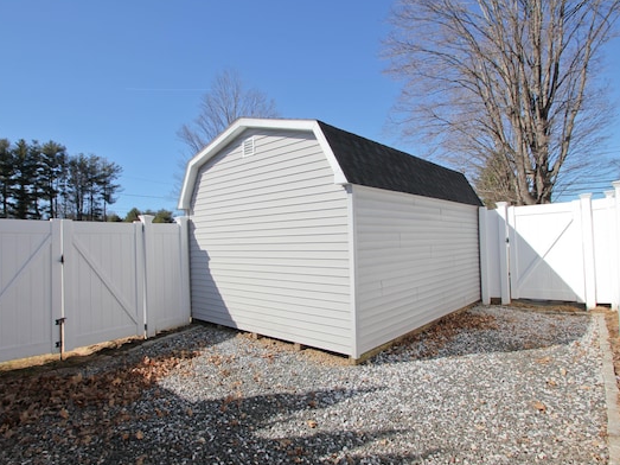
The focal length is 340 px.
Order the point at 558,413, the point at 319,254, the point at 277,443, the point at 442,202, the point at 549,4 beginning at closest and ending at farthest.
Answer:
1. the point at 277,443
2. the point at 558,413
3. the point at 319,254
4. the point at 442,202
5. the point at 549,4

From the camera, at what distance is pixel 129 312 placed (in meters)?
5.65

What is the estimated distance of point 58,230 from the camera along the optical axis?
4788 mm

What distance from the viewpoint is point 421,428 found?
299cm

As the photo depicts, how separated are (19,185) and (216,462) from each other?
28134 millimetres

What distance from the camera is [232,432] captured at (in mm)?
2869

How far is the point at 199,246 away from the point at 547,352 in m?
6.04

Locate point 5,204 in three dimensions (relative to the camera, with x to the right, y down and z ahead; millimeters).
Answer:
(-20728, -1888, 21687)

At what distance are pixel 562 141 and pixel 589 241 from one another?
693 centimetres

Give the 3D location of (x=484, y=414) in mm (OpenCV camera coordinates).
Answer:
(1596, 1686, 3248)

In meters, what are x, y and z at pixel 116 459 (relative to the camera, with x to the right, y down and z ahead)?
(-1.46, 1.71, 2.44)

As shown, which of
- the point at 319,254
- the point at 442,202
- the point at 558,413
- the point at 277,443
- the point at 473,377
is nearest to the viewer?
the point at 277,443

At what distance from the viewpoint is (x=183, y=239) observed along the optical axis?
6827mm

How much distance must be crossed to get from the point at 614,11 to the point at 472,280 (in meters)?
11.2

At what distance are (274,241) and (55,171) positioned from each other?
2685cm

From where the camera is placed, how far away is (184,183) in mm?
6840

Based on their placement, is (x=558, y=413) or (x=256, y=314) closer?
(x=558, y=413)

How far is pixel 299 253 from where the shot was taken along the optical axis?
206 inches

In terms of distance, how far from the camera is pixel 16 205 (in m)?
22.1

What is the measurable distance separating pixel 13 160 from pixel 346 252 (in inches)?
1084

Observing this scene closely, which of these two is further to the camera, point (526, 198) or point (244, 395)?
point (526, 198)

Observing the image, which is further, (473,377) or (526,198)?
(526,198)

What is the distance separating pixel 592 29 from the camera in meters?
12.4
